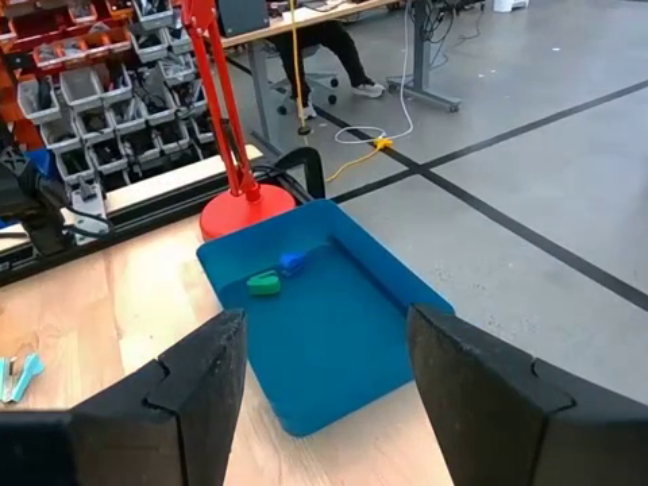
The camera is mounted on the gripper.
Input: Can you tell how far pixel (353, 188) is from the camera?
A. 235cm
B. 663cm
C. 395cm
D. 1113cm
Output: A.
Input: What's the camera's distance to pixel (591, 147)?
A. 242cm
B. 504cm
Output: A.
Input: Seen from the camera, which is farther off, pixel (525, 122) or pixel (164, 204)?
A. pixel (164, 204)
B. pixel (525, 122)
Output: B.
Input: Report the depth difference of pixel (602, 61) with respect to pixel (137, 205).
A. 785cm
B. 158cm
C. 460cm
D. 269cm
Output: D.
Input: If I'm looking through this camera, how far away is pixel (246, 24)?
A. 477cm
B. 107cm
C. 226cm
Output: C.
